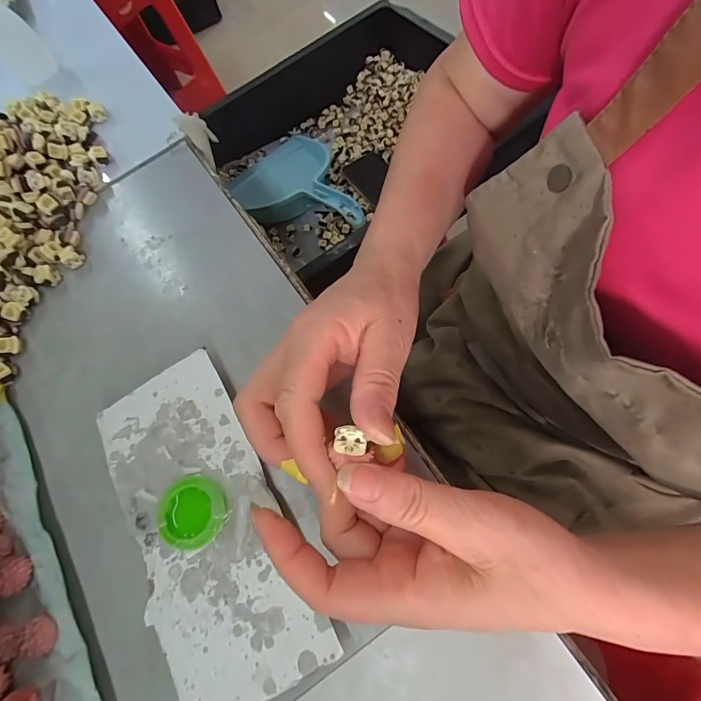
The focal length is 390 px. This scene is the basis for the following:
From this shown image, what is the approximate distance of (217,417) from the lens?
24.6cm

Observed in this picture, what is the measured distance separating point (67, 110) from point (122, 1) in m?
1.11

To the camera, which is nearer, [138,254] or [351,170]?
[138,254]

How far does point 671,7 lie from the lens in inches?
6.22

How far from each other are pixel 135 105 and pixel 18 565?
469 millimetres

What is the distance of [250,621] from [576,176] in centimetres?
28.5

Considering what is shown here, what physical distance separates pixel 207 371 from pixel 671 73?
0.897ft

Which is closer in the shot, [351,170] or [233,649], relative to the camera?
[233,649]

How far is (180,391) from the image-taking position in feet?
0.84

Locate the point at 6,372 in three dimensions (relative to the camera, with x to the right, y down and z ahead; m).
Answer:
(-0.251, 0.016, 0.285)

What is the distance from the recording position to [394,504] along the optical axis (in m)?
0.16

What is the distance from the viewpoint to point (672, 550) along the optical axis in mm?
190

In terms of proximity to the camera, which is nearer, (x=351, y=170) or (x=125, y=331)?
(x=125, y=331)

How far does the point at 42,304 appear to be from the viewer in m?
0.31

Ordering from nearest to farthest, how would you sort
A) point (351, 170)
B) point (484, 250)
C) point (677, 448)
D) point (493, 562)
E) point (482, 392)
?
point (493, 562)
point (677, 448)
point (484, 250)
point (482, 392)
point (351, 170)

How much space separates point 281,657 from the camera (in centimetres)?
19.6

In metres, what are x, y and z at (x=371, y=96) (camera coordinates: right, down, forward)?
(0.043, -0.523, 0.818)

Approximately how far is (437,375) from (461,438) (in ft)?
0.20

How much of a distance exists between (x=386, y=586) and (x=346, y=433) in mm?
63

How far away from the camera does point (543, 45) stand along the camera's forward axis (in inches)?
9.38

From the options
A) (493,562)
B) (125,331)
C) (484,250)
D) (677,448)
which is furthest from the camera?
(125,331)

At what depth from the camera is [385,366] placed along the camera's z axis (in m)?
0.19

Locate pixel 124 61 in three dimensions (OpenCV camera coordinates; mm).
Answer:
(-235, -300, 412)
